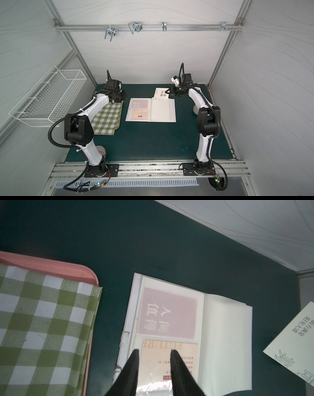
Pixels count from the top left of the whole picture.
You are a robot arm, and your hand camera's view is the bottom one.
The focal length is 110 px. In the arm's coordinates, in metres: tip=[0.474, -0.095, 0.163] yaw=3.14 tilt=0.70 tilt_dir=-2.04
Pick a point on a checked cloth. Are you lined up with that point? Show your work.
Checked cloth: pixel (42, 318)
Going straight down, the gripper lands at: (131, 331)
Error right in the picture ≈ -0.140 m
Error up in the picture ≈ 0.028 m
Picture right, in the arm's axes = (cos(yaw), sin(yaw)) = (cos(3.14), sin(3.14)) = (-1.000, 0.002)
Picture up, in the arm's axes = (-sin(yaw), cos(yaw)) = (-0.002, -1.000)
Move = error right × picture right + error up × picture up = -0.140 × (-1.000, 0.002) + 0.028 × (-0.002, -1.000) = (0.140, -0.028) m
New position = tip + move = (0.474, -0.095) + (0.140, -0.028) = (0.614, -0.123) m
Distance to move = √(0.140² + (-0.028)²) = 0.143 m
Lined up (within 0.02 m)? 0.143 ≥ 0.02, so no
